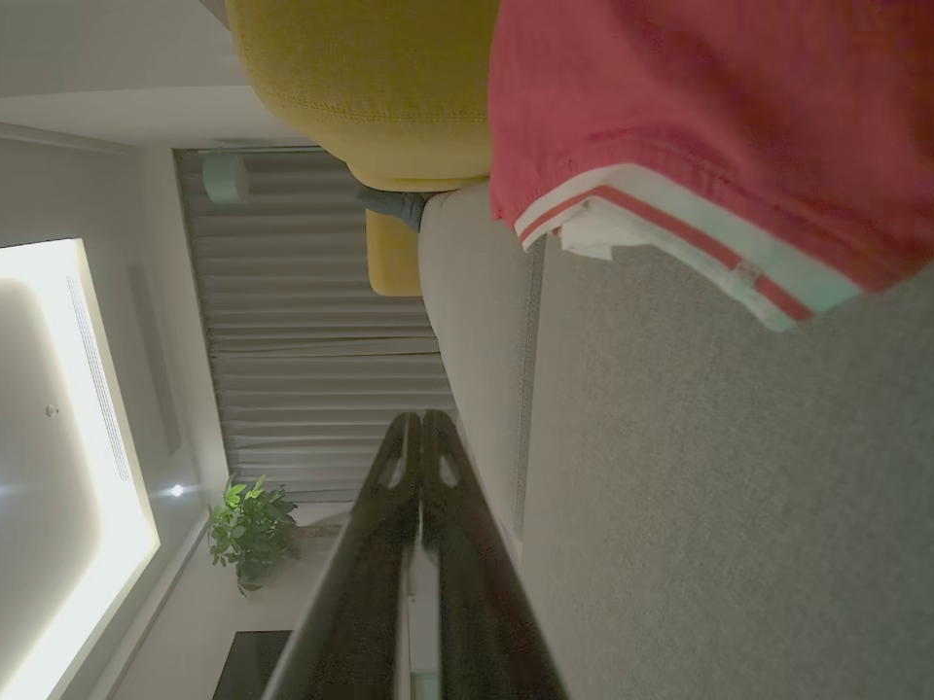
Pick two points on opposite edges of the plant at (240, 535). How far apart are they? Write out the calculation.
Actual span ≈ 74.4 cm
Opposite edges: (212, 558), (287, 498)
Span in pixels = √((287 − 212)² + (558 − 498)²) = 96 px
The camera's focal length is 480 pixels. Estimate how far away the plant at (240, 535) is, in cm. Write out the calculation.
Distance from the camera = focal length × actual span / span in pixels = 480 × 74.4 / 96 = 372.0 cm
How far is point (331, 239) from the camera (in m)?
3.581
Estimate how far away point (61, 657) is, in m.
2.703
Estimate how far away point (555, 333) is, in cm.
35.2
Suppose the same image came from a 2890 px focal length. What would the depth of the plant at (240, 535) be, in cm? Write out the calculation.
Distance from the camera = focal length × actual span / span in pixels = 2890 × 74.4 / 96 = 2239.8 cm
